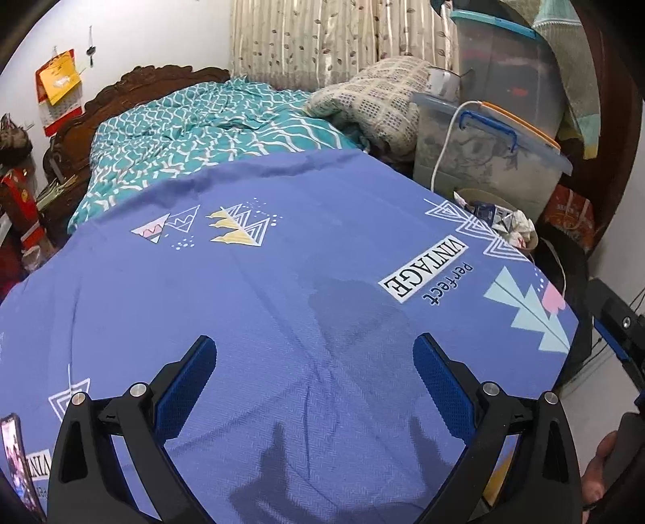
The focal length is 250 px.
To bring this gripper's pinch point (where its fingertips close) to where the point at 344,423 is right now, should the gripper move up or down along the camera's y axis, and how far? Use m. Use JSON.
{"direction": "down", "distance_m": 0.082}

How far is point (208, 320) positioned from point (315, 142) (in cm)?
60.3

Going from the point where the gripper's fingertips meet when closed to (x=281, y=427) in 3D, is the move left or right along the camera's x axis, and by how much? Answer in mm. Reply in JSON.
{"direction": "left", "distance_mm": 27}

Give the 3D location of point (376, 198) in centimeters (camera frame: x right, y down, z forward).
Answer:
(10.3, -12.6, 40.8)

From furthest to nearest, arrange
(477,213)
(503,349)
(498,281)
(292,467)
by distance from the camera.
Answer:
(477,213) > (498,281) > (503,349) > (292,467)

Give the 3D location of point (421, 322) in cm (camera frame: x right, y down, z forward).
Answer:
(10.5, 5.1, 22.9)

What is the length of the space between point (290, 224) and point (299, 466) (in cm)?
29.9

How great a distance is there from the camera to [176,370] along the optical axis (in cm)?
7.7

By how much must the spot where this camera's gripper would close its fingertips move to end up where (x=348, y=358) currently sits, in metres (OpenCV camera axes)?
(0.027, 0.041, 0.073)

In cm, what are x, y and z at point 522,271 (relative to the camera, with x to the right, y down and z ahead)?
(30.7, 0.0, 27.6)

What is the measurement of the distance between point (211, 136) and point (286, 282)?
0.879 metres

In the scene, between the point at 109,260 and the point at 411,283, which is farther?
the point at 109,260

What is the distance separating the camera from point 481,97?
411 mm

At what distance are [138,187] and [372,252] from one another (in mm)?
569

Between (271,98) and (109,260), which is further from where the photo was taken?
(271,98)

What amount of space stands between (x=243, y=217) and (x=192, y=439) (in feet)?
1.031

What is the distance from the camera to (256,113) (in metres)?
1.008

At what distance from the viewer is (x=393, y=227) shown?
0.345 meters

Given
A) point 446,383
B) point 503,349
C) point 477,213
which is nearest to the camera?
point 446,383

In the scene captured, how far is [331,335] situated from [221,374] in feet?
0.346

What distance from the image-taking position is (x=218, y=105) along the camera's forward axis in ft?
4.317

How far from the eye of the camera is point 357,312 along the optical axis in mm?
239

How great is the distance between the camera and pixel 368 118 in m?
0.595

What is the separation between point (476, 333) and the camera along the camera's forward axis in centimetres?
21.5

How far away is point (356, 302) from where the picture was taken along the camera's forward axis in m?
0.248

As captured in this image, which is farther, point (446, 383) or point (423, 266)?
point (423, 266)

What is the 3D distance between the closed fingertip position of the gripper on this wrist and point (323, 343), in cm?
9.0
